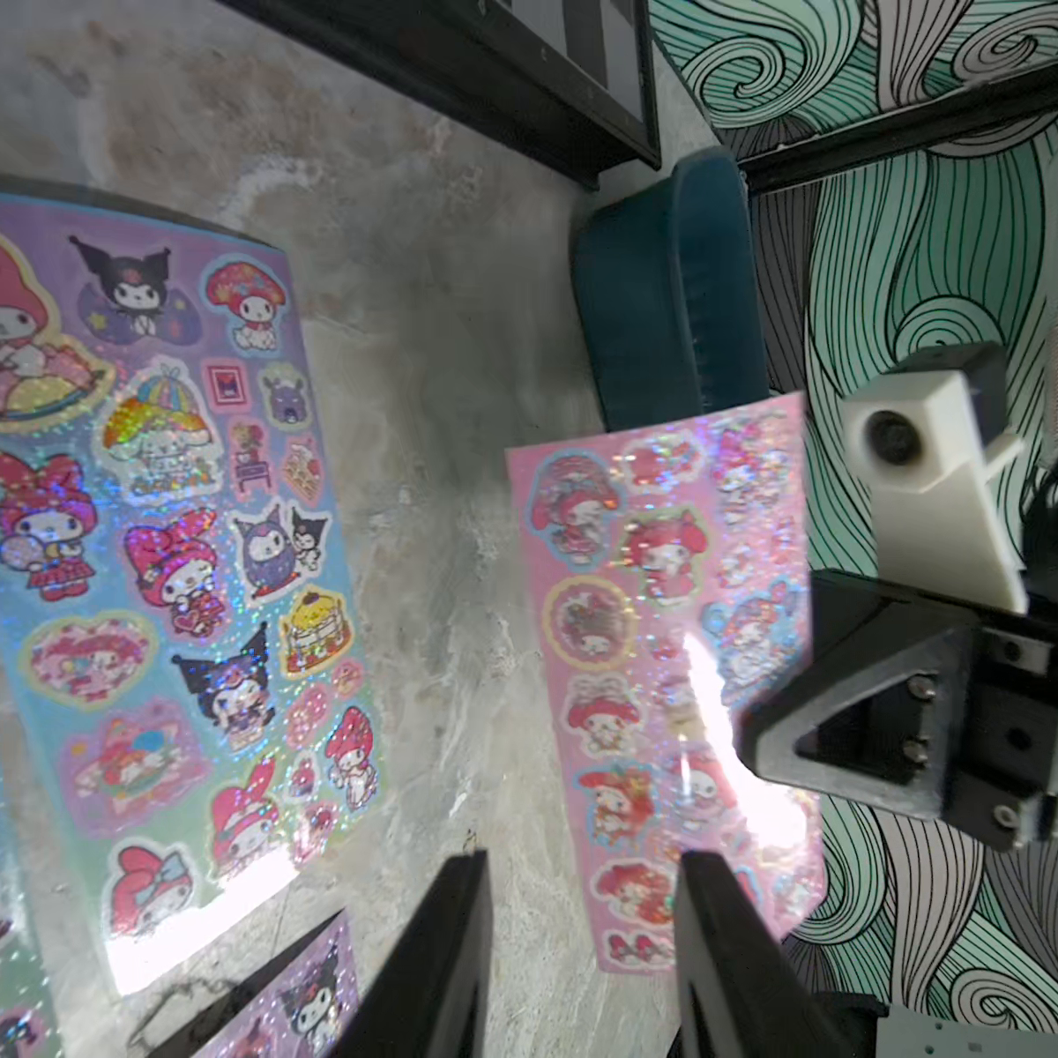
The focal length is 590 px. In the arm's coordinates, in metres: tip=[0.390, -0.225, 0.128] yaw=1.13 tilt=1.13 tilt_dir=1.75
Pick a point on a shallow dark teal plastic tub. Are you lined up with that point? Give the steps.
Shallow dark teal plastic tub: pixel (663, 255)
Spot straight below the gripper: (189, 768)
Error right in the picture ~ 0.174 m
Error up in the picture ~ 0.197 m
Picture right, in the arm's axes = (cos(yaw), sin(yaw)) = (cos(1.13), sin(1.13)) = (0.427, 0.904)
Picture up, in the arm's axes = (-sin(yaw), cos(yaw)) = (-0.904, 0.427)
Move = error right * picture right + error up * picture up = 0.174 * (0.427, 0.904) + 0.197 * (-0.904, 0.427) = (-0.104, 0.241) m
Target = tip + move = (0.390, -0.225) + (-0.104, 0.241) = (0.286, 0.016) m
Length of the move = sqrt((-0.104)**2 + 0.241**2) = 0.262 m
Lined up (within 0.02 m)? 0.262 >= 0.02, so no
